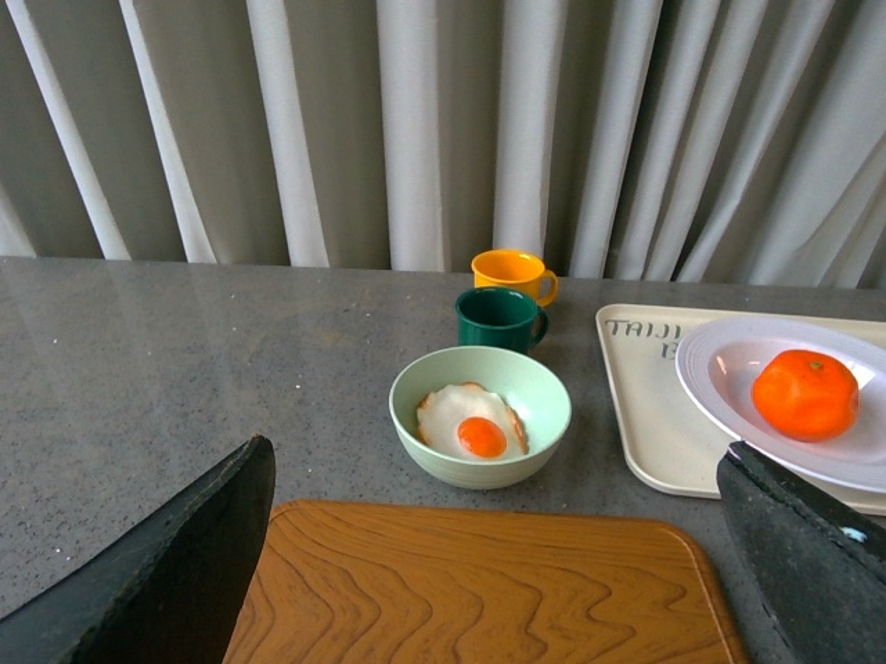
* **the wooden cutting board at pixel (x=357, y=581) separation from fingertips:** 9.9 in.
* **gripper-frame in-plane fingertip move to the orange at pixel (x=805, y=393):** Right by 10.4 in, down by 6.8 in.
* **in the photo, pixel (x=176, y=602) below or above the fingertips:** Below.
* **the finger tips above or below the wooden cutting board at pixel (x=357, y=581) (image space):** Above.
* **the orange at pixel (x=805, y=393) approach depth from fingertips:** 10.2 in.
